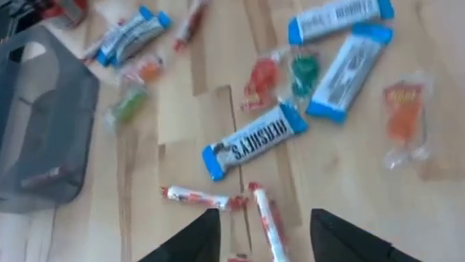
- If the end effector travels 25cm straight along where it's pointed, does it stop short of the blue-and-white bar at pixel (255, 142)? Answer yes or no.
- no
